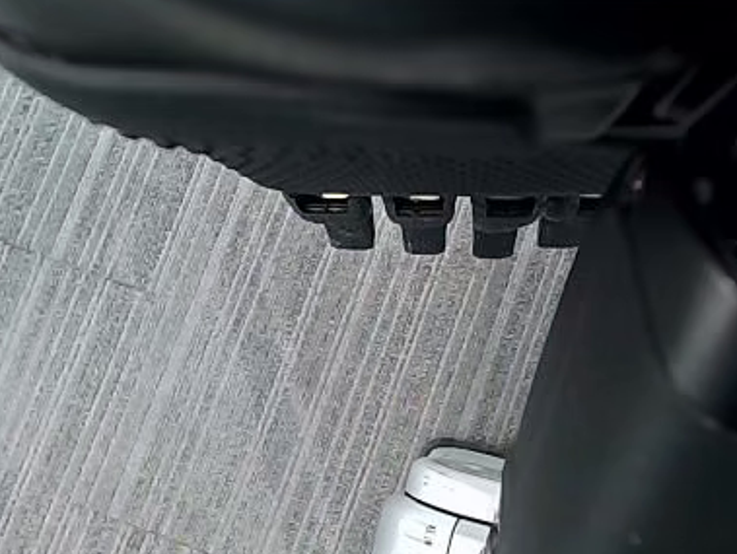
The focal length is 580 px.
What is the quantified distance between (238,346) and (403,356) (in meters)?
0.17

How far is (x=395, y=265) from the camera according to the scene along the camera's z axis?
0.64 metres

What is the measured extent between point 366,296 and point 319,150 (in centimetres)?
56.5

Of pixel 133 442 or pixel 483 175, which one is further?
pixel 133 442

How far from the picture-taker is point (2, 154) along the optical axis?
70.3cm

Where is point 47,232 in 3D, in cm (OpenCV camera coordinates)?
(-33.6, -4.4, 68.3)

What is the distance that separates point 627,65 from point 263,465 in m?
0.62

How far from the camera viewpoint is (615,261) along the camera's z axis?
59 millimetres

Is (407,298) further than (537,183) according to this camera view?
Yes

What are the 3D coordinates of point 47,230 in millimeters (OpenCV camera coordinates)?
(-336, -46, 684)

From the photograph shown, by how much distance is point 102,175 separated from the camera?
0.69 meters

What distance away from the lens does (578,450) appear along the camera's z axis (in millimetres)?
63

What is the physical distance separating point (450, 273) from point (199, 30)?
0.58 meters

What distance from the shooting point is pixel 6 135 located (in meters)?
0.71

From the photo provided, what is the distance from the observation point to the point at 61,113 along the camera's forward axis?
705mm

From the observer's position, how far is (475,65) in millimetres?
52

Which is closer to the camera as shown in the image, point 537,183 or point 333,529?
point 537,183

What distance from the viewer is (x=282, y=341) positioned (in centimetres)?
63.7

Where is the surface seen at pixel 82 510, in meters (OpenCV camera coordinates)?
(-0.291, 0.242, 0.629)

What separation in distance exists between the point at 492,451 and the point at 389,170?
0.57 metres

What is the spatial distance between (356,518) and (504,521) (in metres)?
0.55
